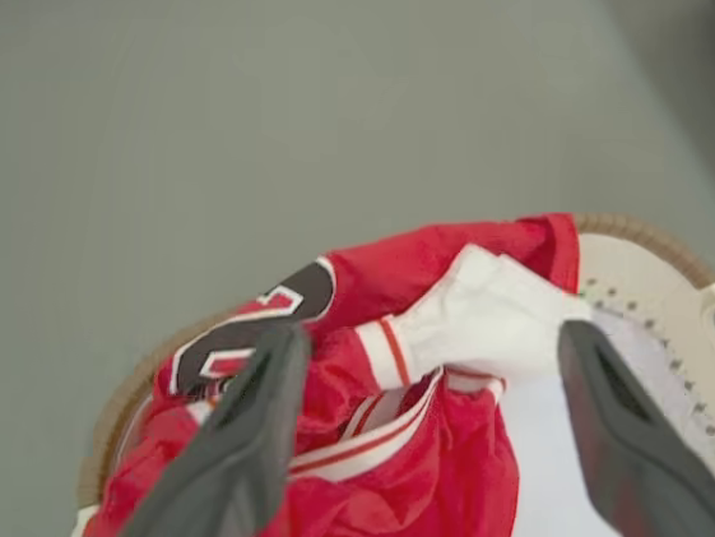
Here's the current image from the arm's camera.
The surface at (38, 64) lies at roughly 495 mm from the camera.
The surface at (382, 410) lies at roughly 272 mm from the camera.
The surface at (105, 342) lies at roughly 413 mm from the camera.
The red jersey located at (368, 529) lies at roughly 263 mm from the camera.
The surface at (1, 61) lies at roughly 494 mm from the camera.
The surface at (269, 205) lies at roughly 459 mm from the camera.
